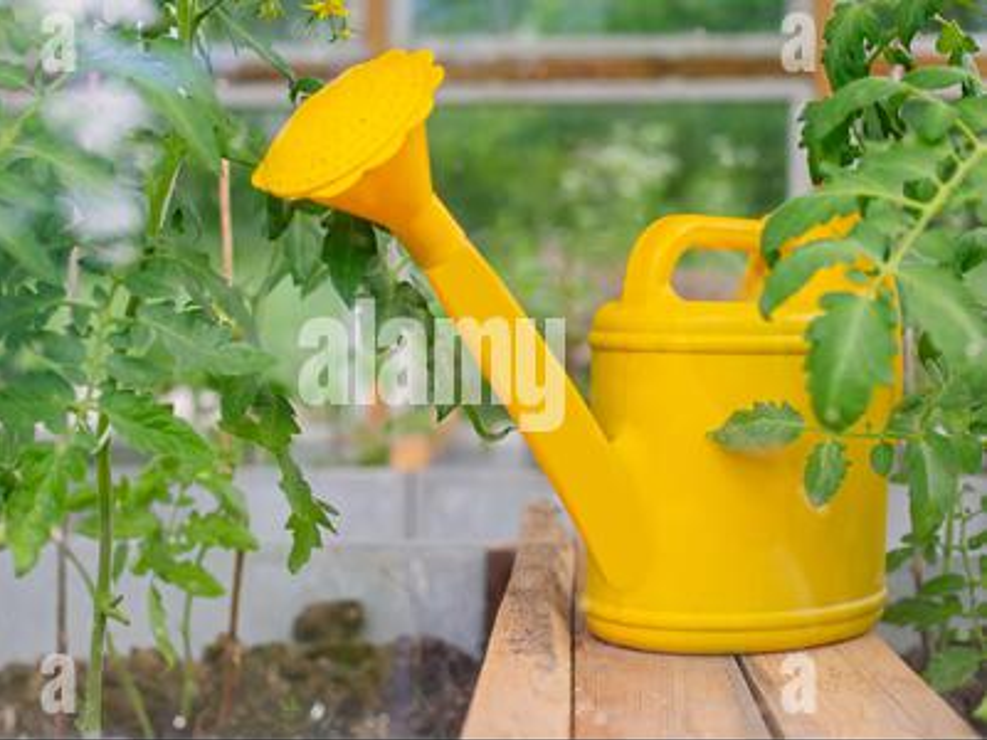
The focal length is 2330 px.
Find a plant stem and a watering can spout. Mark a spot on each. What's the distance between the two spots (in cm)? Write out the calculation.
Plant stem: at (102, 585), depth ≈ 171.4 cm
Watering can spout: at (398, 198), depth ≈ 162.4 cm
Offset in the image plane ≈ 35.3 cm
Depth offset = 171.4 - 162.4 = 9.0 cm
Total distance = sqrt(offset in the image plane^2 + depth offset^2) = sqrt(35.3^2 + 9.0^2) = 36.4 cm
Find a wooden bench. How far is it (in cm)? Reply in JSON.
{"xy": [672, 689], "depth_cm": 158.4}
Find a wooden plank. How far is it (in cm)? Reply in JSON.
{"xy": [529, 642], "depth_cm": 163.0}
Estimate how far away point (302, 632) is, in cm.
221.6
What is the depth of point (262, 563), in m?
2.228
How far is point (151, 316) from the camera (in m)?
1.582
